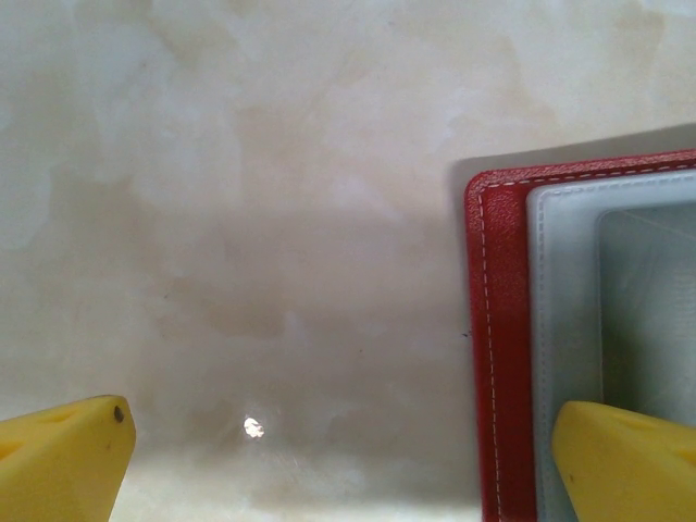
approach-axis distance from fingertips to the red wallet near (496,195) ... 2.1 cm.
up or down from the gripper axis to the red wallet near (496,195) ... Up.
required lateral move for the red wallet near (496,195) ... Right.
